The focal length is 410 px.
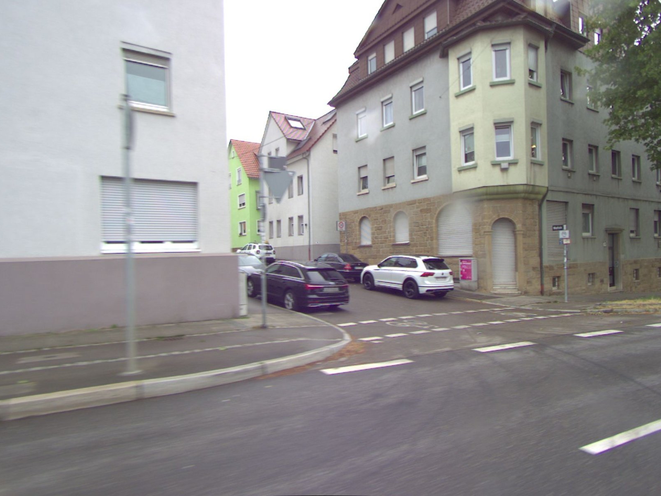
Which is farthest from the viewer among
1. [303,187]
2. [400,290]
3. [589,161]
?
[303,187]

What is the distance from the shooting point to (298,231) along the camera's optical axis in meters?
31.9

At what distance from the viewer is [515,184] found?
17219 millimetres

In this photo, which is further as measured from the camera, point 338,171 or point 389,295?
point 338,171

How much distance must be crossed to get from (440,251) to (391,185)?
189 inches

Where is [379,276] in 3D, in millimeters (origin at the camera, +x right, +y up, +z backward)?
(2111, -1185, -17500)

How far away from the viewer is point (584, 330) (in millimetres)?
8687

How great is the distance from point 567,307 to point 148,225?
42.4ft

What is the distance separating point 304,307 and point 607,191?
18.9 meters

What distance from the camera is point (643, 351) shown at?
6775 millimetres

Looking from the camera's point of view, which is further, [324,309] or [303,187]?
[303,187]

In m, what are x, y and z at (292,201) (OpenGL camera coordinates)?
(-3.04, 3.58, -32.26)

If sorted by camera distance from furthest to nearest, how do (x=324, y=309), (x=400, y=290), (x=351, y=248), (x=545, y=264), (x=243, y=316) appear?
(x=351, y=248) > (x=545, y=264) > (x=400, y=290) > (x=324, y=309) > (x=243, y=316)

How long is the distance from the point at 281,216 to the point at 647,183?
25093mm

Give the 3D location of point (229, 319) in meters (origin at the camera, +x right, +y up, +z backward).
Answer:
(-2.51, -1.69, -9.98)

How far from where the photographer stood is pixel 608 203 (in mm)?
22362

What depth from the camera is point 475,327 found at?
9.23 metres

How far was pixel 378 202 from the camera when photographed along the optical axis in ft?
77.8

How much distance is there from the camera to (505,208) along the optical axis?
17.7 meters

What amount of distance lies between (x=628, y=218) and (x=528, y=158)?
11.5 meters

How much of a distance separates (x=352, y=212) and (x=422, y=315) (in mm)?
15294

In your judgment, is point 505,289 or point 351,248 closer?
point 505,289

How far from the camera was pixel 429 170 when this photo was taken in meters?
20.5
